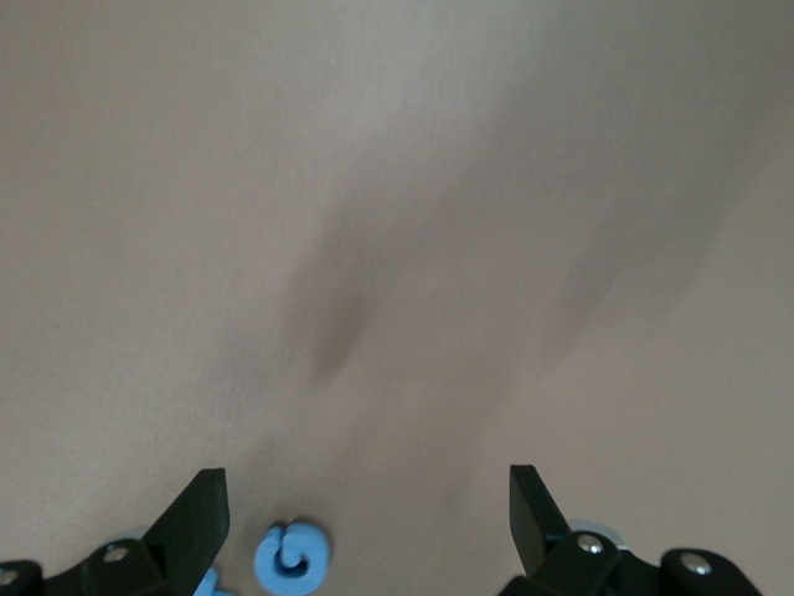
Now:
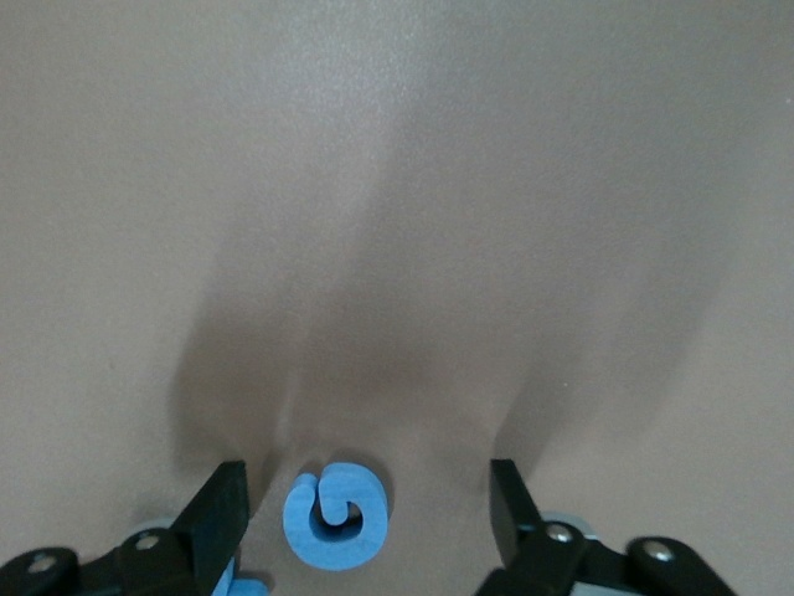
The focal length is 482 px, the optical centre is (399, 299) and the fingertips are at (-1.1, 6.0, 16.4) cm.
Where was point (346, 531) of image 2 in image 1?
[297, 572]
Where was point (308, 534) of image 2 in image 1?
[270, 570]
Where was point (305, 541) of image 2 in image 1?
[267, 575]
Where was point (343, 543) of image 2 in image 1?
[293, 579]
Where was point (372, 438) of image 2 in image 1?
[325, 510]
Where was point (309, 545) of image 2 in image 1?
[270, 578]
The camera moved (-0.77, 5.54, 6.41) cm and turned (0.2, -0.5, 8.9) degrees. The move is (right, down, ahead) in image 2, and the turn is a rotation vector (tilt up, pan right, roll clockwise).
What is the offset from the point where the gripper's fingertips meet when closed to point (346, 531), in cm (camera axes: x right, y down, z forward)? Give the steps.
In image 1: (297, 572)
Lens distortion: small
With the camera's turn undone = (297, 572) rotated by (-0.2, 0.5, -8.9) degrees = (345, 586)
Shift in y = 586 - 531 = 55 px
Pixels from centre = 586 - 299 = 287 px
Depth = (focal length · move down - pixels from centre · move ahead) / shift = (482 · 5.54 - 287 · 6.41) / 55 = (2670.28 - 1839.67) / 55 = 830.61 / 55 = 15.1 cm
Right of the camera = (x - centre x) · depth / focal length = (346 - 399) · 15.1 / 482 = -1.7 cm
Down from the camera = (y - centre y) · depth / focal length = (531 - 299) · 15.1 / 482 = 7.3 cm
Offset = (right, down, depth) - fingertips = (-1.7, 7.3, 15.1) - (-1.1, 6.0, 16.4) = (-0.6, 1.3, -1.3) cm
Is that point where the fingertips would close? maybe
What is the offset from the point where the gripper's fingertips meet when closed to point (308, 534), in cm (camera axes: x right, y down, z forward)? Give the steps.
In image 1: (270, 570)
Lens distortion: small
With the camera's turn undone = (270, 570) rotated by (-0.2, 0.5, -8.9) degrees = (318, 588)
Shift in y = 588 - 534 = 54 px
Pixels from centre = 588 - 299 = 289 px
Depth = (focal length · move down - pixels from centre · move ahead) / shift = (482 · 5.54 - 289 · 6.41) / 54 = (2670.28 - 1852.49) / 54 = 817.79 / 54 = 15.1 cm
Right of the camera = (x - centre x) · depth / focal length = (308 - 399) · 15.1 / 482 = -2.9 cm
Down from the camera = (y - centre y) · depth / focal length = (534 - 299) · 15.1 / 482 = 7.4 cm
Offset = (right, down, depth) - fingertips = (-2.9, 7.4, 15.1) - (-1.1, 6.0, 16.4) = (-1.8, 1.4, -1.3) cm
Is that point where the fingertips would close? maybe
